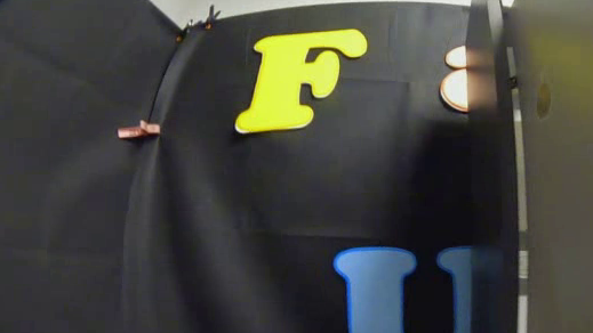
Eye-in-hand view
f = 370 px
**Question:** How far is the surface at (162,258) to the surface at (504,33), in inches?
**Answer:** 29.9 inches

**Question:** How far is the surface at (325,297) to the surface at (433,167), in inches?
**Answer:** 13.7 inches

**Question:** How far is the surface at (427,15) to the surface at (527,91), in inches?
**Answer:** 25.3 inches

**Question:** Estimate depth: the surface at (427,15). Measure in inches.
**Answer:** 32.3 inches

